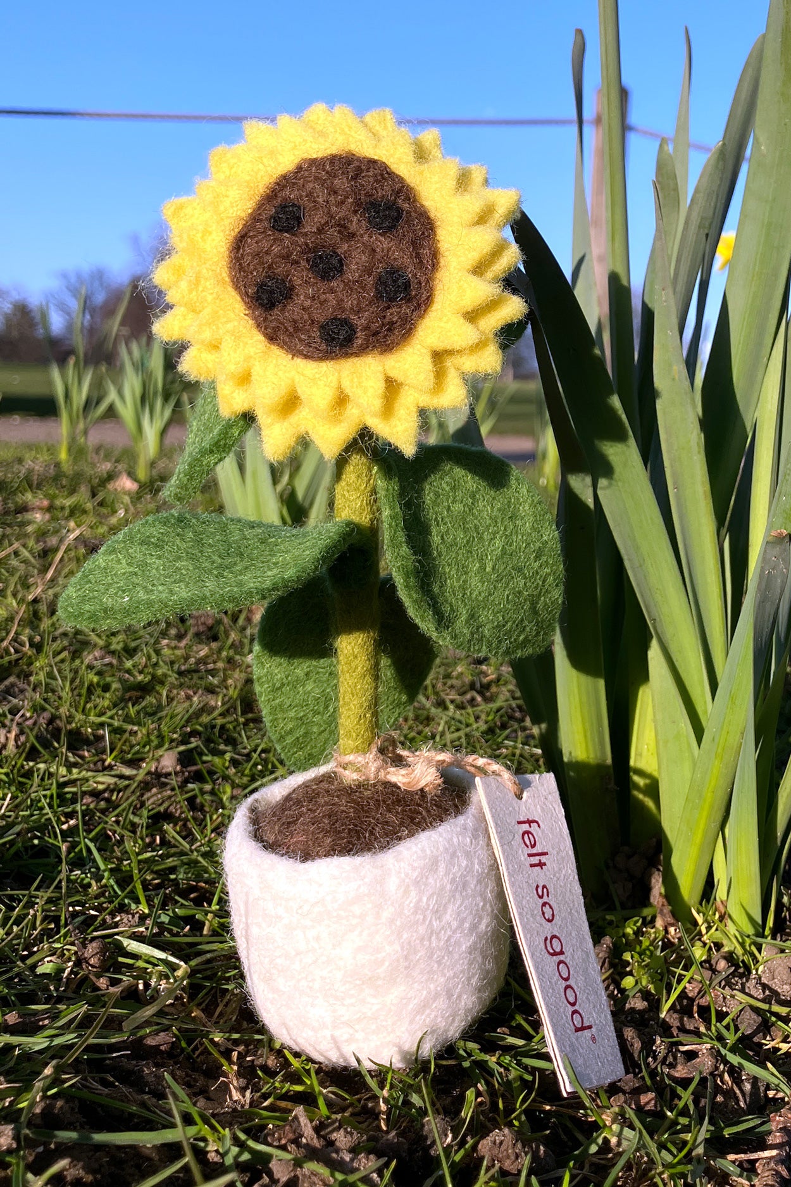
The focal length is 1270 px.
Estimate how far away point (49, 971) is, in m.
0.30
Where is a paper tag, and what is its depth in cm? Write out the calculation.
Location: (553, 927)
Edges: (519, 780), (593, 1086)
Size in the image = √((593 − 519)² + (1086 − 780)²) = 315 px
Real size ≈ 6.6 cm
Depth = focal length × real size / size in the image = 1270 × 6.6 / 315 = 26.6 cm
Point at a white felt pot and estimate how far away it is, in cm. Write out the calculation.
Location: (369, 937)
Edges: (234, 932), (507, 941)
Size in the image = √((507 − 234)² + (941 − 932)²) = 273 px
Real size ≈ 5.6 cm
Depth = focal length × real size / size in the image = 1270 × 5.6 / 273 = 26.1 cm
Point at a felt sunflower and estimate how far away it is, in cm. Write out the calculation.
Location: (339, 279)
Edges: (158, 322), (517, 251)
Size in the image = √((517 − 158)² + (322 − 251)²) = 366 px
Real size ≈ 7.0 cm
Depth = focal length × real size / size in the image = 1270 × 7.0 / 366 = 24.3 cm
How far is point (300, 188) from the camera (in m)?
0.24
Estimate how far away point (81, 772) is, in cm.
38.1
